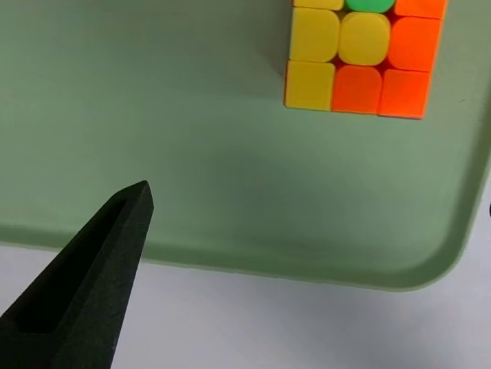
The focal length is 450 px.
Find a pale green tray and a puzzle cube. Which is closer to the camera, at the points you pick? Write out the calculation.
Pale green tray: pixel (113, 126), depth ≈ 24.2 cm
Puzzle cube: pixel (366, 36), depth ≈ 16.9 cm
Comparison: 16.9 < 24.2
Closer: puzzle cube
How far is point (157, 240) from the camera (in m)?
0.27
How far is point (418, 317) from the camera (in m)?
0.28
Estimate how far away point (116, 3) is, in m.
0.22
